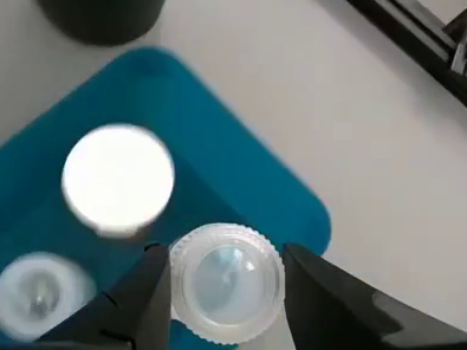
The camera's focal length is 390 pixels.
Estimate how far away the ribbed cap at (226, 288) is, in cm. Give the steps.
True span ≈ 3.3 cm
Edges: (226, 224), (226, 343)
Span in the image = 343 − 224 = 119 px
Distance = focal length × true span ÷ span in the image = 390 × 3.3 ÷ 119 = 10.8 cm
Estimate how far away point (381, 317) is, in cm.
6.7
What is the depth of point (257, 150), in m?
0.178
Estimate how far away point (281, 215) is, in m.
0.183
